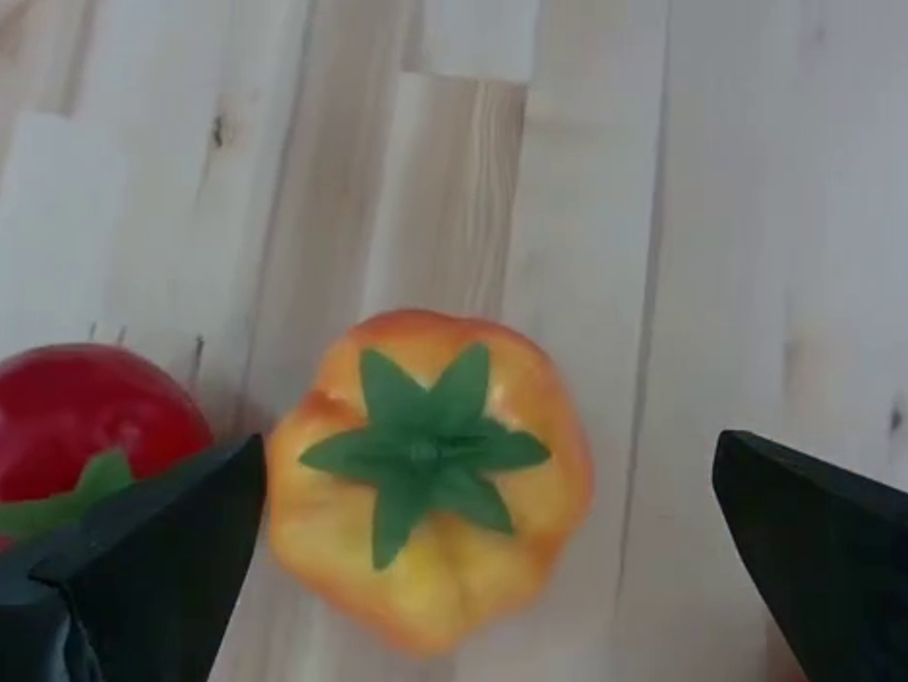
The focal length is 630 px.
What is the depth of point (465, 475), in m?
0.126
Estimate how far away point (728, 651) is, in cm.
17.3
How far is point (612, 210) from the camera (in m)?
0.197
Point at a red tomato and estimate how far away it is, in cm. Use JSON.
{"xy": [74, 400], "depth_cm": 13.8}
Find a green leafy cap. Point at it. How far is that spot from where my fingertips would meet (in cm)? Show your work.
Where the fingertips would meet: at (490, 464), depth: about 11.0 cm
Green leafy cap: at (428, 446), depth: about 12.7 cm
Ahead = object depth - fingertip depth = 12.7 - 11.0 = 1.7 cm
Right of the fingertips: about -1.1 cm
Down from the fingertips: about -0.1 cm
Distance = sqrt(ahead^2 + right^2 + down^2) = sqrt(1.7^2 + (-1.1)^2 + (-0.1)^2) = 2.0 cm
